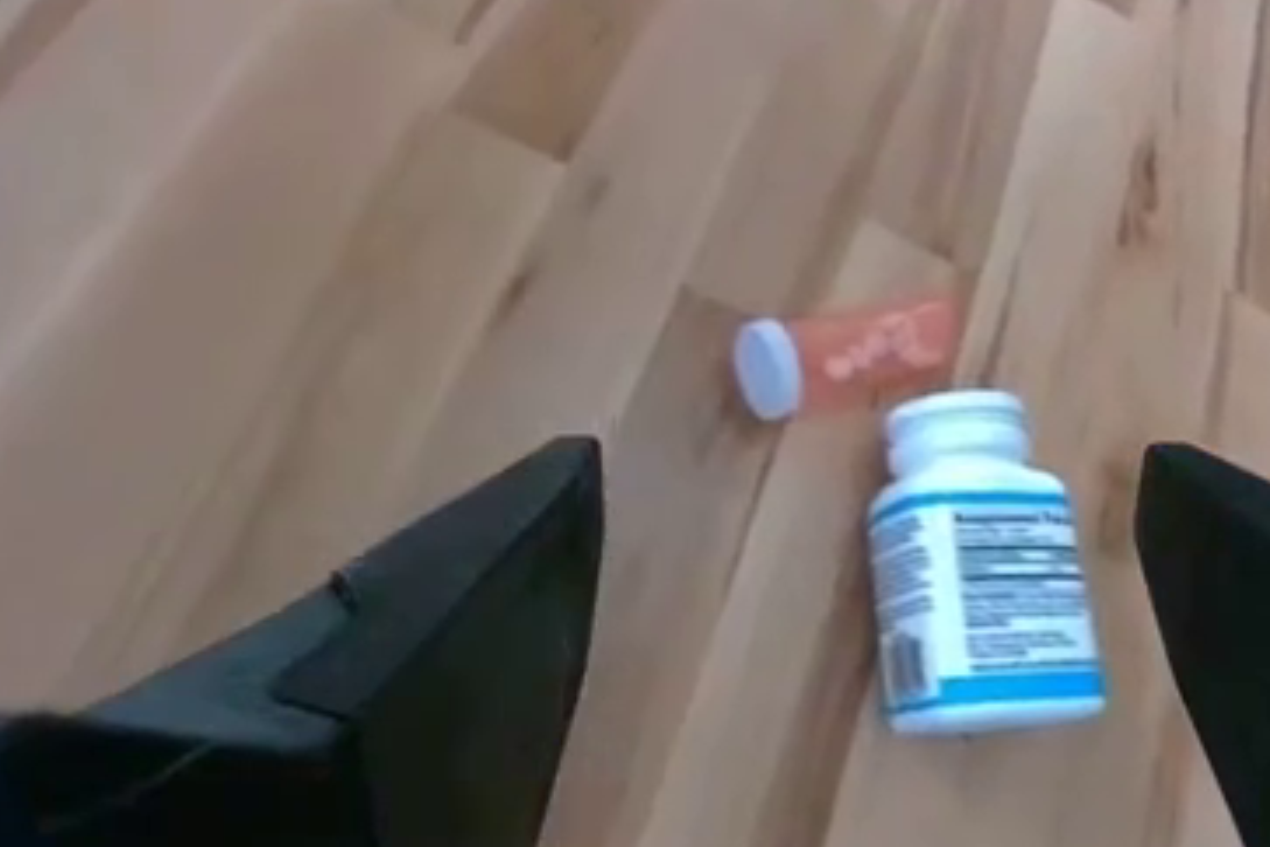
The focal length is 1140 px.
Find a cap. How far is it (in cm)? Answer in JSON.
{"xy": [764, 355], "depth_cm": 30.8}
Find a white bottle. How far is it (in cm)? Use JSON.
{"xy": [988, 663], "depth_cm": 27.1}
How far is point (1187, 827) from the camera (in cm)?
31.1
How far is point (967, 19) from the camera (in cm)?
41.4
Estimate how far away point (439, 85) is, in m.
0.331
